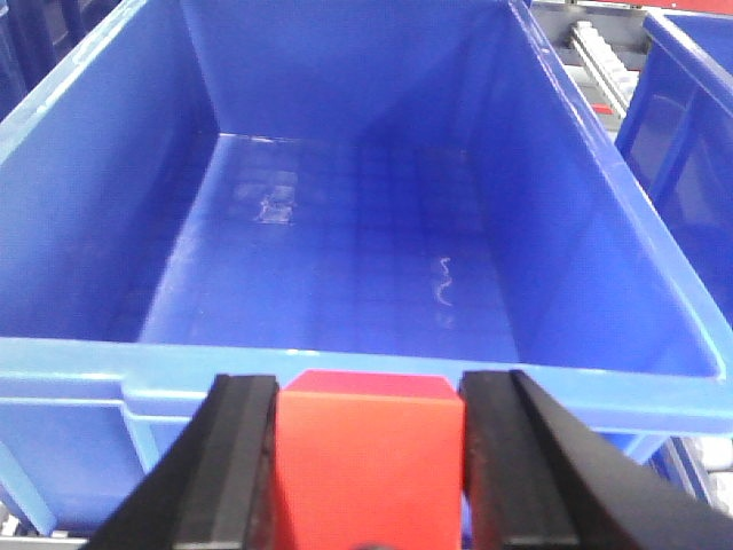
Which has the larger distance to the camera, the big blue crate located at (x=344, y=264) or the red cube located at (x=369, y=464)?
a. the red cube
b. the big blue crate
b
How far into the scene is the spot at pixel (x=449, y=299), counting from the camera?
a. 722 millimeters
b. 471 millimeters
b
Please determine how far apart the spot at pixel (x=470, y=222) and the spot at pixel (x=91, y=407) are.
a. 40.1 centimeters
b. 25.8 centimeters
a
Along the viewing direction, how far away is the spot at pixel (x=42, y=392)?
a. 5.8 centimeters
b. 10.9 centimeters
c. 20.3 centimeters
c
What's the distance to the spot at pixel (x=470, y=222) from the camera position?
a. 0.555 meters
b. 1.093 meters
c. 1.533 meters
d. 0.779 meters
a
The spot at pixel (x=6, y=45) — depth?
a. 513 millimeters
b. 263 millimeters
a
